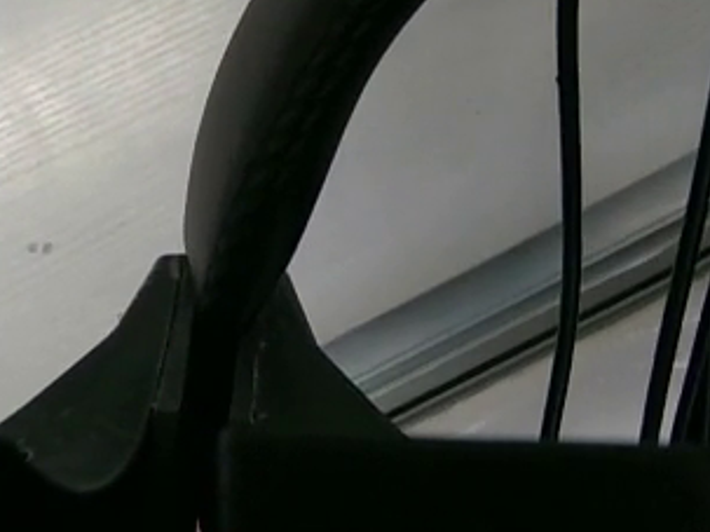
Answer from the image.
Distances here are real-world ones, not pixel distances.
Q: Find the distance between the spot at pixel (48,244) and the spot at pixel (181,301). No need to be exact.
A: Approximately 236 millimeters.
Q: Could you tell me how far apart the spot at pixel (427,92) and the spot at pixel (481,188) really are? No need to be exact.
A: Approximately 42 millimeters.
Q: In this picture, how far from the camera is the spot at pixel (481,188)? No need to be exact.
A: Approximately 352 millimeters.
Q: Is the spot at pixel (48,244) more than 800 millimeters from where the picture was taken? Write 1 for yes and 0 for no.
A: 0
